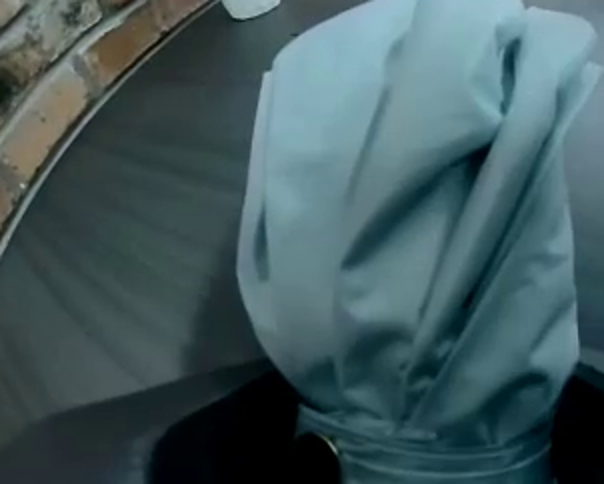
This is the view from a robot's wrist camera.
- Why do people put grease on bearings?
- Grease cuts friction and wear between the moving parts and helps keep out dirt and moisture.
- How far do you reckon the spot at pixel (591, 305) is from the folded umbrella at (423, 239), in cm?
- 10.6 cm
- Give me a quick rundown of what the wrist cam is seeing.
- A bundle of pale blue-grey folded fabric, gathered by a band near the bottom, fills much of the view and looks like a folded umbrella. Behind it is a dark grey surface with a curved edge, and some brickwork shows in the upper left corner.
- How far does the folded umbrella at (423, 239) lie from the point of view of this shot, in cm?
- 5.8 cm
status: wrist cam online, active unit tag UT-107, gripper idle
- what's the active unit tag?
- The active unit tag is UT-107.
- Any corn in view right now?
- No, there's no corn in view.
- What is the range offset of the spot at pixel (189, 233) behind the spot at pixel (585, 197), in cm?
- 7.6 cm
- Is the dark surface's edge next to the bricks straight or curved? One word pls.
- Curved
